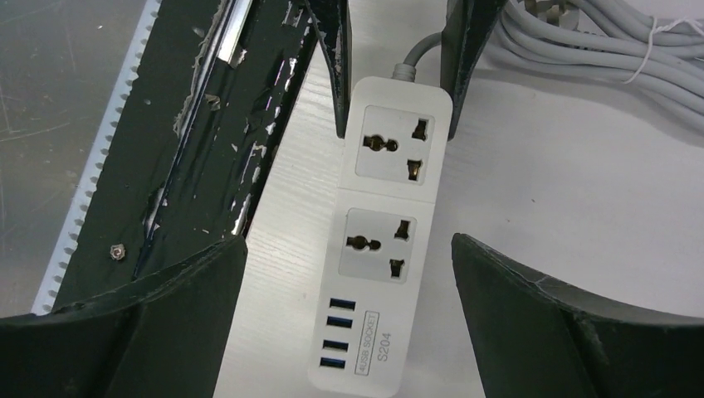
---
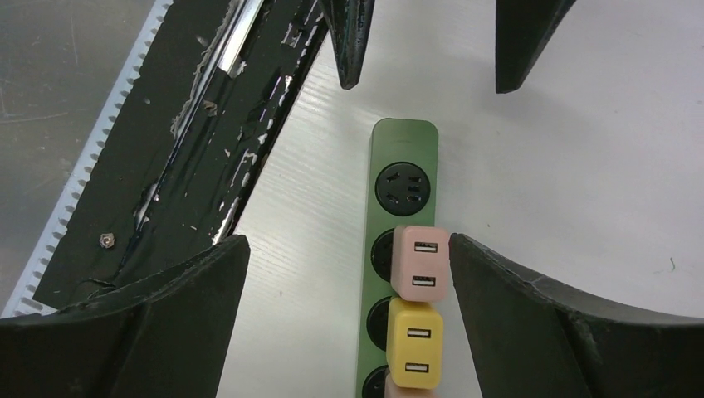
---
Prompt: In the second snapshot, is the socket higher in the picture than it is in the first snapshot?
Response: yes

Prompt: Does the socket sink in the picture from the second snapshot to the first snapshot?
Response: yes

